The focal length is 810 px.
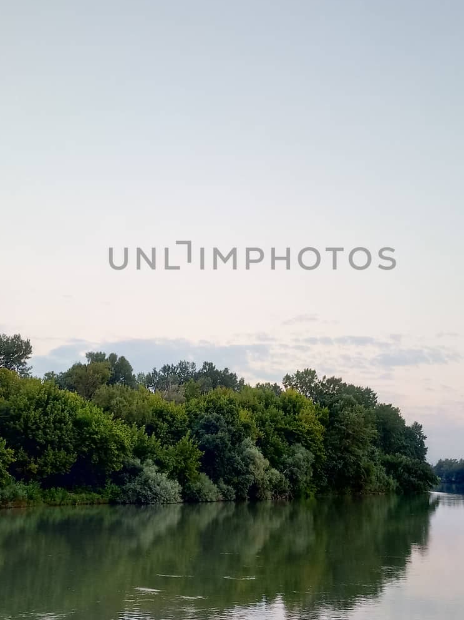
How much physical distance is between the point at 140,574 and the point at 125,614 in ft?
18.6

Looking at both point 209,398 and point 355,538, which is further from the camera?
point 209,398

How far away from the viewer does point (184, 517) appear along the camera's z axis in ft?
147

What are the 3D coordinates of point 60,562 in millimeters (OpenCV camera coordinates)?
(-5069, 7454, 24692)

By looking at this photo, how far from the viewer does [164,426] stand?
197 ft

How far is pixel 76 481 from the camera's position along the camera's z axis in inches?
2117

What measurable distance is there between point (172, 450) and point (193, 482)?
122 inches

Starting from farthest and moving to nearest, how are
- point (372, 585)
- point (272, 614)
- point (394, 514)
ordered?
point (394, 514) > point (372, 585) > point (272, 614)

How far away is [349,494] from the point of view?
77.6 m

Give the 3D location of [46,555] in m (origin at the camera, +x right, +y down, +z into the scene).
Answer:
(-5.85, 7.72, 26.28)

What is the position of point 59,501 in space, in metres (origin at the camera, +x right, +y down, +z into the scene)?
(-10.62, 11.78, 51.10)

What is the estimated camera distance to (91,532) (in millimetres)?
34556

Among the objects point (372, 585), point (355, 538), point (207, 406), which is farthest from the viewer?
point (207, 406)

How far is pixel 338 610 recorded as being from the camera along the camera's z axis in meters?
17.7

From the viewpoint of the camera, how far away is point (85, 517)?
42.5m

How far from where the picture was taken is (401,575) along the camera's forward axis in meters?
23.3

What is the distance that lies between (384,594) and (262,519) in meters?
25.2

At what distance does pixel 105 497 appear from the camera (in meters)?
54.0

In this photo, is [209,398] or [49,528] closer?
[49,528]

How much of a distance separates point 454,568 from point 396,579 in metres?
3.88

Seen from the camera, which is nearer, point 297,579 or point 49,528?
point 297,579

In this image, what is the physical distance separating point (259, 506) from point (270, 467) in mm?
8823

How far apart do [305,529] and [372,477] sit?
41258mm
